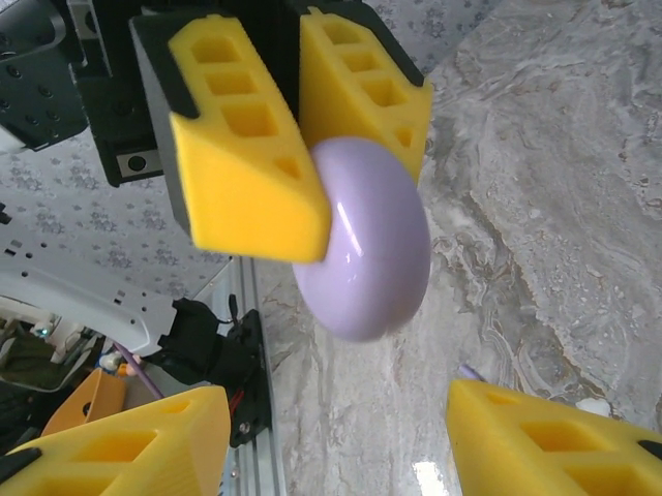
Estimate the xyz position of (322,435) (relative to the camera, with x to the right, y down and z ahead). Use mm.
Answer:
(-11, 195, 418)

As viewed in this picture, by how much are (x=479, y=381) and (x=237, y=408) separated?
481 millimetres

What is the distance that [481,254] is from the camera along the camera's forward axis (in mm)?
395

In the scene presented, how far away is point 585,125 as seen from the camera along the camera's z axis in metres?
0.386

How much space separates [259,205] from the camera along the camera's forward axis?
3.28 inches

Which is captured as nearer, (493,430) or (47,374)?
(493,430)

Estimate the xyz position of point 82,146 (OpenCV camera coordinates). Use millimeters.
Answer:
(-398, -163, 637)

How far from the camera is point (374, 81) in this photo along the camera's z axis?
104 mm

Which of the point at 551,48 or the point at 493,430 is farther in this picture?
the point at 551,48

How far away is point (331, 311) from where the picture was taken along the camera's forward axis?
0.291ft

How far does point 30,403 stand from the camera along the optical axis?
2764mm

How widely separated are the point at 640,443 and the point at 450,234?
0.387 meters

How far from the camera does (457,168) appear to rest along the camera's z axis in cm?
48.2

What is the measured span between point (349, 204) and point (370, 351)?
0.372 m

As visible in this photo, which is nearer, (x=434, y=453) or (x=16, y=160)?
(x=434, y=453)

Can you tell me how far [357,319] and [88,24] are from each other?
0.112 meters

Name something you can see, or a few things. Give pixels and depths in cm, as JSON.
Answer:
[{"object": "rounded lilac charging case", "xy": [378, 243], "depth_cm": 7.8}]

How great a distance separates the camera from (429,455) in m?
0.329
